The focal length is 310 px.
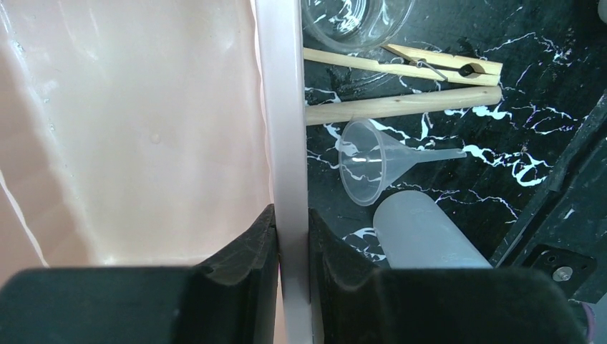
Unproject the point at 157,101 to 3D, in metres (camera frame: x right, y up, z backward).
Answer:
(-0.104, 0.054, -0.227)

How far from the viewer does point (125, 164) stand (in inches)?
9.75

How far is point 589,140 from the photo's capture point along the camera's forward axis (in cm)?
26.4

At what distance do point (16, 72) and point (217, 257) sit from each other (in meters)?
0.229

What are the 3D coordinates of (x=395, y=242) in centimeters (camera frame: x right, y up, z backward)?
(7.3, -5.1, -23.1)

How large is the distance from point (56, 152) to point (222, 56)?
153mm

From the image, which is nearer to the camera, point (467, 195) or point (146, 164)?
point (146, 164)

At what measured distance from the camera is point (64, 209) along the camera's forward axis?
0.251 m

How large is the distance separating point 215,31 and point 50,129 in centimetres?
14.7

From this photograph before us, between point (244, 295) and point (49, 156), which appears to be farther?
point (49, 156)

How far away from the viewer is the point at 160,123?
0.235 m

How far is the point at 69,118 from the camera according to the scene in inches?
9.02

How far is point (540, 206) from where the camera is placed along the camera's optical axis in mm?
291

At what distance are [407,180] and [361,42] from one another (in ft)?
0.398

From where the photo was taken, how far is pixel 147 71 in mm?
218

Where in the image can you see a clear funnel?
(368, 168)

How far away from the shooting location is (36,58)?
8.22 inches

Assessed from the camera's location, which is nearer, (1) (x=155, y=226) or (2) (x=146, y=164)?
(2) (x=146, y=164)
